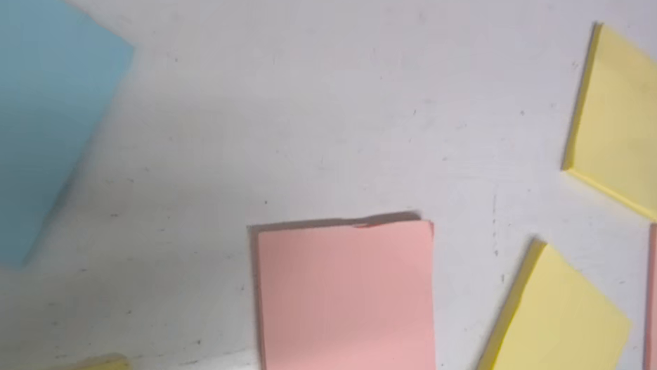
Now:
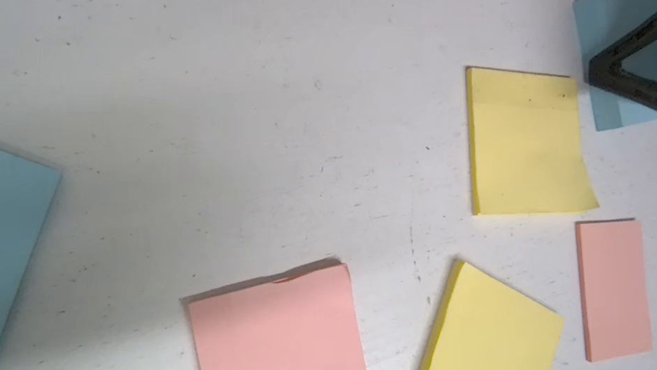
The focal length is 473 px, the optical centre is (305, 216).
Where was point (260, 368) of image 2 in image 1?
[327, 321]
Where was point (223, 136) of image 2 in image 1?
[317, 50]
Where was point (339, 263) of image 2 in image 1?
[420, 219]
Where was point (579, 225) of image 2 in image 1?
[655, 227]
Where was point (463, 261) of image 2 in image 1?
[543, 242]
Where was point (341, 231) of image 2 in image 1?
[425, 184]
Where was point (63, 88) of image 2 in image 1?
out of view
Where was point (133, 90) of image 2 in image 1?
out of view
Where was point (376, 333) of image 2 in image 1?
[446, 304]
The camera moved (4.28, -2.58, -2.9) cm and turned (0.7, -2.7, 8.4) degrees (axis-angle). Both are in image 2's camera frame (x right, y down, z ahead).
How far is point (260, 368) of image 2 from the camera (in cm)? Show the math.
Match in image 1: (327, 321)
Lens distortion: small, but non-square pixels can throw off triangulation
Estimated depth: about 21.1 cm
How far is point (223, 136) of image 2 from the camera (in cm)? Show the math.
Match in image 1: (317, 50)
Lens distortion: small, but non-square pixels can throw off triangulation
Estimated depth: about 21.8 cm
